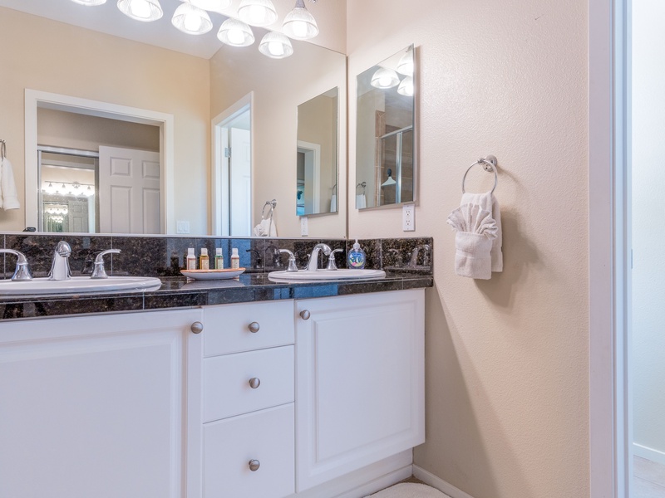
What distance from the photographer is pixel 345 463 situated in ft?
4.76

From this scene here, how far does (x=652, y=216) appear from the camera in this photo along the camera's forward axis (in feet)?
6.44

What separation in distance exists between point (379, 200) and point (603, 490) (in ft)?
4.42

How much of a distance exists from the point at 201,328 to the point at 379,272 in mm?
799

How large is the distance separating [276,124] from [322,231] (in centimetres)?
58

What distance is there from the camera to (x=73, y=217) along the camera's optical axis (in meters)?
1.50

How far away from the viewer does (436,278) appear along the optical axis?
1680mm

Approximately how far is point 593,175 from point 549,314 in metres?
0.44

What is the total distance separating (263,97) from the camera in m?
1.98

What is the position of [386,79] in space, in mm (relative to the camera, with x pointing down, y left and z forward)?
(-802, -254, 1927)

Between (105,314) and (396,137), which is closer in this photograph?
(105,314)

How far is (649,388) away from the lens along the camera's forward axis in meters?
1.94

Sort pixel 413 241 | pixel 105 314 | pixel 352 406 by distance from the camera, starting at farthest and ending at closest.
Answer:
pixel 413 241 > pixel 352 406 > pixel 105 314

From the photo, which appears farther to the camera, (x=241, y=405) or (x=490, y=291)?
(x=490, y=291)

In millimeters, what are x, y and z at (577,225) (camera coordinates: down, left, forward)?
(-71, -732, 1206)

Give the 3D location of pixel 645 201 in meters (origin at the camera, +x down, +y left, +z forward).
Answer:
(-0.24, -1.55, 1.99)

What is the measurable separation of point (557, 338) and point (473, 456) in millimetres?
587

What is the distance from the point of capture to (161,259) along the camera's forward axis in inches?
64.4

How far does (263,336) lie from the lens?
128 cm

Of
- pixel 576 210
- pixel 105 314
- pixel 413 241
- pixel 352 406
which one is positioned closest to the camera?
pixel 105 314

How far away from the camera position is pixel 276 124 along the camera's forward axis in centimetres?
203

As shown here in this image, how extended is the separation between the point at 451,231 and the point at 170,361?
1.10 meters

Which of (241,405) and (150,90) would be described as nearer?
(241,405)
